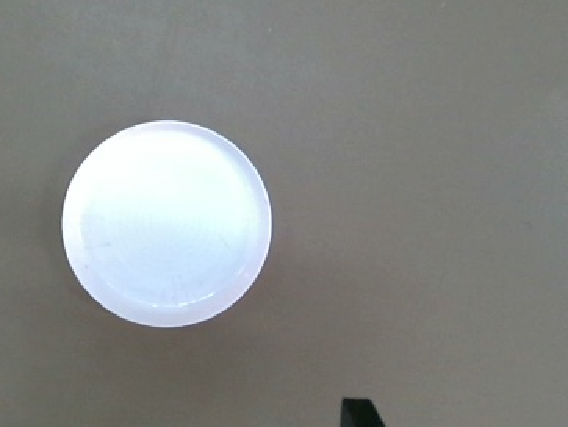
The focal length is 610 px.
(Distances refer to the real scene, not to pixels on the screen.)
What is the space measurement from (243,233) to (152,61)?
0.572 feet

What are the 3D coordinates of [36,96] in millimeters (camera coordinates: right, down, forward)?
(-218, -103, 509)

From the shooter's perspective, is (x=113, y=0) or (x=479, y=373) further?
(x=479, y=373)

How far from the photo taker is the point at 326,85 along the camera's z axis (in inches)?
21.73

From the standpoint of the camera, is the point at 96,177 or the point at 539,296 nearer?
the point at 96,177

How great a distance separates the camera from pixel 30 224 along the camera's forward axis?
52.4 cm

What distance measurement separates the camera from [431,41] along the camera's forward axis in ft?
1.846

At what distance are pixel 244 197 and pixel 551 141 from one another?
0.964ft

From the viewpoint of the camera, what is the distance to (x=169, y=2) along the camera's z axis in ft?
1.696

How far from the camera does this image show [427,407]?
616 millimetres

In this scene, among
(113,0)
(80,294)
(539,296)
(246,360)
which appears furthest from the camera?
(539,296)

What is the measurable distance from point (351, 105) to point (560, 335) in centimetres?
30.8

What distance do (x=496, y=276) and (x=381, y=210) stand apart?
13.2 cm

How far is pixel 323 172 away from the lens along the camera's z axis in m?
0.563

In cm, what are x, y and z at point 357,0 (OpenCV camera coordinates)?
(6.5, -19.0, 54.6)

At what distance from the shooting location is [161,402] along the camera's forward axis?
1.869 feet

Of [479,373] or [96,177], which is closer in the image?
[96,177]

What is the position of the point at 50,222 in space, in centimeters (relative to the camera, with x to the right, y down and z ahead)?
(-21.1, 0.9, 52.7)

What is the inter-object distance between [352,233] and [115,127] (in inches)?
9.42

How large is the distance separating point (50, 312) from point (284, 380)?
0.229 meters

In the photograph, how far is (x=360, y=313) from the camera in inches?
23.23

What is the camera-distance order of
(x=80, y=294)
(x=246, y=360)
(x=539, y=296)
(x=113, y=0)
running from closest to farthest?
(x=113, y=0)
(x=80, y=294)
(x=246, y=360)
(x=539, y=296)

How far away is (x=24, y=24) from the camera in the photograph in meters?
0.498
